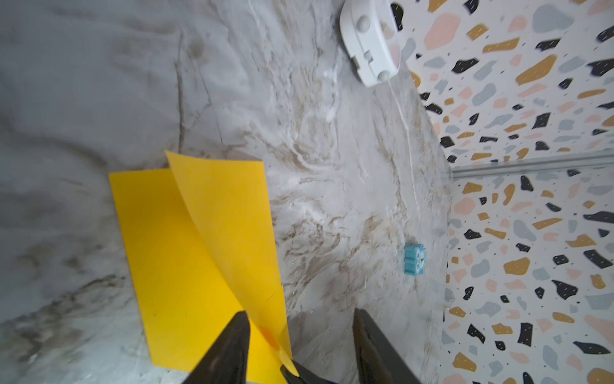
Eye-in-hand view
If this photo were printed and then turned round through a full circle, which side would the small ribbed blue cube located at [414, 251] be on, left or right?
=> right
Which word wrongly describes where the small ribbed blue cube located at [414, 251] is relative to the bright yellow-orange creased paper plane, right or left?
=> left
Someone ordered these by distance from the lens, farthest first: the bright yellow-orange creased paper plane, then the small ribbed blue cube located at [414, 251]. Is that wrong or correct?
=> wrong
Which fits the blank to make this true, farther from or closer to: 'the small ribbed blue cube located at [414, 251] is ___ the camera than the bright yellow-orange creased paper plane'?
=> farther from
